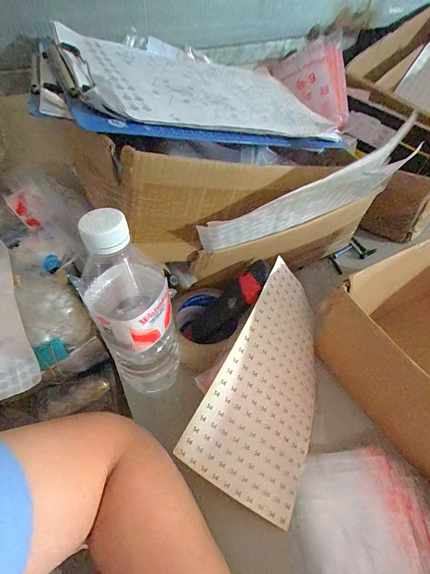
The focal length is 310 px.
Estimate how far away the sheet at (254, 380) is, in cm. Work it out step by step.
Endpoints: (301, 284), (197, 474)
True size ≈ 23.0 cm
Size in the image = sqrt((301 - 197)^2 + (474 - 284)^2) = 217 px
Depth = focal length * true size / size in the image = 310 * 23.0 / 217 = 32.9 cm
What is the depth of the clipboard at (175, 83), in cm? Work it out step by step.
Endpoints: (30, 82), (336, 130)
True size ≈ 36.9 cm
Size in the image = sqrt((336 - 30)^2 + (130 - 82)^2) = 310 px
Depth = focal length * true size / size in the image = 310 * 36.9 / 310 = 36.9 cm
